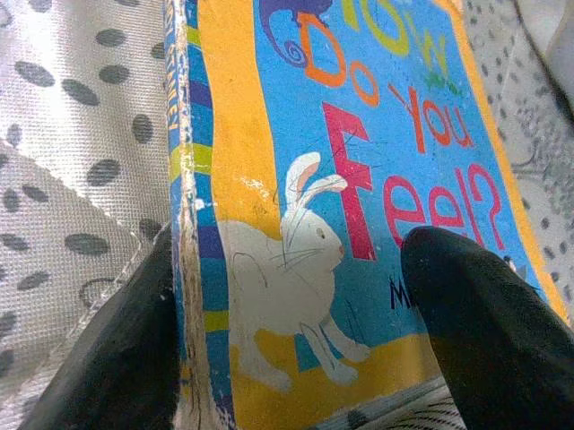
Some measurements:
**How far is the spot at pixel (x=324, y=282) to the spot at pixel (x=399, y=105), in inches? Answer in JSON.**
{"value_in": 3.2}

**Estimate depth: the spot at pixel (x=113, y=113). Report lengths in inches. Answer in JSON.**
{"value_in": 3.9}

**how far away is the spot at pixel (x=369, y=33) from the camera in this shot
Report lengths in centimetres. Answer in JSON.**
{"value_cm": 14.0}

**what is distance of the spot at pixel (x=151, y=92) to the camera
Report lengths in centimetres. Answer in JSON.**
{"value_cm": 10.4}

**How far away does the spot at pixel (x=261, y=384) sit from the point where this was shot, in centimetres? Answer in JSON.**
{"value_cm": 7.3}

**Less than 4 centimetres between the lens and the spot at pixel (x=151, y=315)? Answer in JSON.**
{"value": false}

